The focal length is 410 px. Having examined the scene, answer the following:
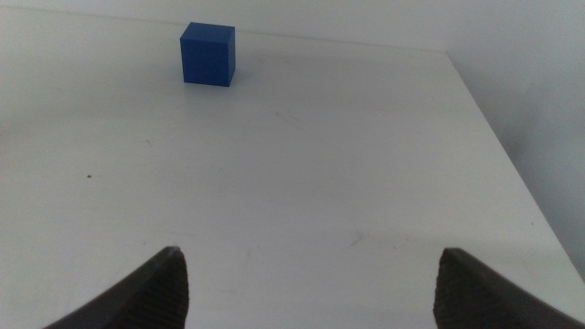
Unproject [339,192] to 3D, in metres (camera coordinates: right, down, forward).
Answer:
(0.045, 0.022, 0.350)

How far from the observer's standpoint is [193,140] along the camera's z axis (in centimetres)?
38.9

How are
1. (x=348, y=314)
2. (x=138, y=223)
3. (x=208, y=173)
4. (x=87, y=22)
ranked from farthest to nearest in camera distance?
(x=87, y=22), (x=208, y=173), (x=138, y=223), (x=348, y=314)

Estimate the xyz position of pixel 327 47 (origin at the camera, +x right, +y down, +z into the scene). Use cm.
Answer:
(6.0, -17.3, 59.9)

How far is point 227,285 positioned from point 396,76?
0.38m

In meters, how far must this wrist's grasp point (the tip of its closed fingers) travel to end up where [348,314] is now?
0.16

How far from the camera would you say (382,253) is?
30.2 cm

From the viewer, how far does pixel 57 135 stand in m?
0.37

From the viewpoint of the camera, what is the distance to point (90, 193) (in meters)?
0.32

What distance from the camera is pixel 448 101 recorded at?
1.640 ft

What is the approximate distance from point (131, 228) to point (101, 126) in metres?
0.14

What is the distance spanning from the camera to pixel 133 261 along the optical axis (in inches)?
10.83

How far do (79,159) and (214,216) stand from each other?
133 mm

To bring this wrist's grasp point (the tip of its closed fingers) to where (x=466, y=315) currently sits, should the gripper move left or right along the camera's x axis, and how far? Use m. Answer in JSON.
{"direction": "right", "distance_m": 0.036}

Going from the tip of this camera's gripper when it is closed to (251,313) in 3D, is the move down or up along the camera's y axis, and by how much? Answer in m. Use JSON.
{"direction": "down", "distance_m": 0.058}

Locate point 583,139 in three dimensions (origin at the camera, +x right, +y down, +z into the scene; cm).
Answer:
(35.0, -3.2, 48.7)

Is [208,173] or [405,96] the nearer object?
[208,173]

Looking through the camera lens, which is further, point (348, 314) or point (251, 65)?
point (251, 65)

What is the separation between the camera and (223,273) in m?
0.27

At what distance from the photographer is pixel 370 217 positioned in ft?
1.08

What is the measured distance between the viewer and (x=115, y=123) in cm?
39.8

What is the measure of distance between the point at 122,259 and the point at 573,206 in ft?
1.63

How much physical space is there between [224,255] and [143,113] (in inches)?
7.87

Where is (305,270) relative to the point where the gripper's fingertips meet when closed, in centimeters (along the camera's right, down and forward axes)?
(0.6, 3.9, 16.4)

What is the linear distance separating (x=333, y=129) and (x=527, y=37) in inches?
14.49

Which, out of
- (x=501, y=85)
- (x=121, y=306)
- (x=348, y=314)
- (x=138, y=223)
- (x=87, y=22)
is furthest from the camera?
(x=501, y=85)

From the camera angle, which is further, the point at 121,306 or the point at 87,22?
the point at 87,22
